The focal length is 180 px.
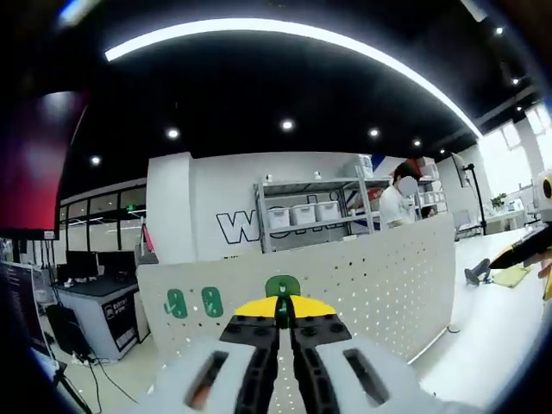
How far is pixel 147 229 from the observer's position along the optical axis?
2.062 m

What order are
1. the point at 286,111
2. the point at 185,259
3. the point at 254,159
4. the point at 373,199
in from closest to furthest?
the point at 185,259
the point at 286,111
the point at 254,159
the point at 373,199

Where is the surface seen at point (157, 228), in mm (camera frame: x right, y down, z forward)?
(-1703, 247, 2099)

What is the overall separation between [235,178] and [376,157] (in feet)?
9.900

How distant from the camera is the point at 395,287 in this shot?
26.6 cm

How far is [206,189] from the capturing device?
2.628 metres

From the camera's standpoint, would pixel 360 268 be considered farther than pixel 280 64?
No

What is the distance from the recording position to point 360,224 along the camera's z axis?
2.975m

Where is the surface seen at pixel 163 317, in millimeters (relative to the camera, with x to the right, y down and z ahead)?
(-166, 152, 186)

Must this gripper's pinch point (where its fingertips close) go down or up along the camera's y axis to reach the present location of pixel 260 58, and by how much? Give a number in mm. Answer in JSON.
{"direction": "up", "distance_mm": 1799}

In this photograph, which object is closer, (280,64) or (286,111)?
(280,64)

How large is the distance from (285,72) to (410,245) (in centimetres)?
234.5

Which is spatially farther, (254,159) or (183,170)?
(254,159)

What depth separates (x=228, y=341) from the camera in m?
0.056

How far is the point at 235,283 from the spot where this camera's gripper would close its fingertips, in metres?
0.118

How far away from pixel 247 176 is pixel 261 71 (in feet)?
5.257

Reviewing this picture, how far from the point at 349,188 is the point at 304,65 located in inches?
86.32

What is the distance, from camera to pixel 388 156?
3677 mm

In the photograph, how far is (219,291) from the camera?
0.212 m

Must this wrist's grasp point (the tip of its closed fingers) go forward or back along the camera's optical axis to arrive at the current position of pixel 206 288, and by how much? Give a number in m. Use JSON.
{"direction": "forward", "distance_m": 0.085}

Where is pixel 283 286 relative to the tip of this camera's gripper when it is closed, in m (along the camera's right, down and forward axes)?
(0.005, 0.003, -0.003)

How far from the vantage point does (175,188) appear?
2251mm

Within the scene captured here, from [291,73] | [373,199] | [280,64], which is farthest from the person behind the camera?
[373,199]

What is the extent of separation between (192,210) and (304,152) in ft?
7.023

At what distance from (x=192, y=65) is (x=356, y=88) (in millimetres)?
2234

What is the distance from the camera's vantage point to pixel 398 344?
0.248 meters

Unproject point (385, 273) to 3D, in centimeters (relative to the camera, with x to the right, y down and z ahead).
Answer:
(18.4, 10.9, 26.6)
